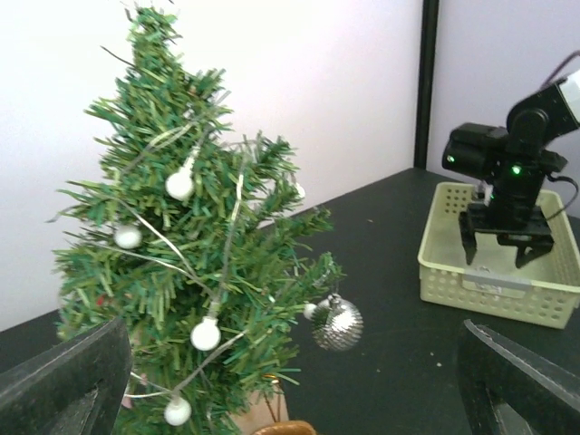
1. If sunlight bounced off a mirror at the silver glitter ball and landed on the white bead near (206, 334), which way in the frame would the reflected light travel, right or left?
Left.
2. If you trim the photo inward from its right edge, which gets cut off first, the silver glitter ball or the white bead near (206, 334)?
The silver glitter ball.
